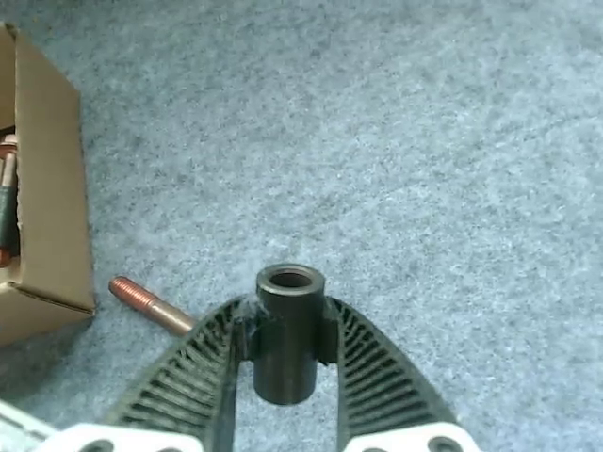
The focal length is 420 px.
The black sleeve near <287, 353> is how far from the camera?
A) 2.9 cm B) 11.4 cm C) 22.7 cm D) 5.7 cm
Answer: B
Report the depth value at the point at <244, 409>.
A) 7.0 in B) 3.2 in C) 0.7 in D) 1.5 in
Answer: A
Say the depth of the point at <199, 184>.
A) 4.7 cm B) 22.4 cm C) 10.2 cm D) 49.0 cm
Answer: B
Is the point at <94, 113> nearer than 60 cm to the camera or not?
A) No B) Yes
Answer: B
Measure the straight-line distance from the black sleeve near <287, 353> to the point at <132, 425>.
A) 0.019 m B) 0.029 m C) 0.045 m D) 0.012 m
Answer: C
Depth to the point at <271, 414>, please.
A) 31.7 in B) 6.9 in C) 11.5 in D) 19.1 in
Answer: B
